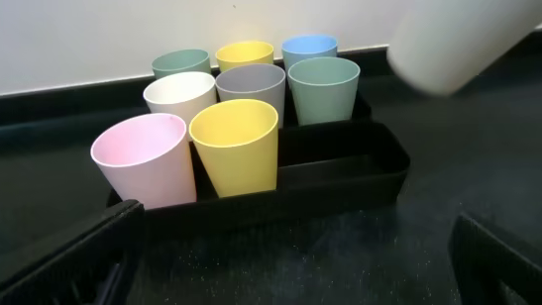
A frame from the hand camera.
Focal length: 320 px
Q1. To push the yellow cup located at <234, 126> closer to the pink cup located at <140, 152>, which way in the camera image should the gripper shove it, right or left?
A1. left

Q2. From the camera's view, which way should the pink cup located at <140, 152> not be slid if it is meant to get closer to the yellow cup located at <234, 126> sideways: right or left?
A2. left

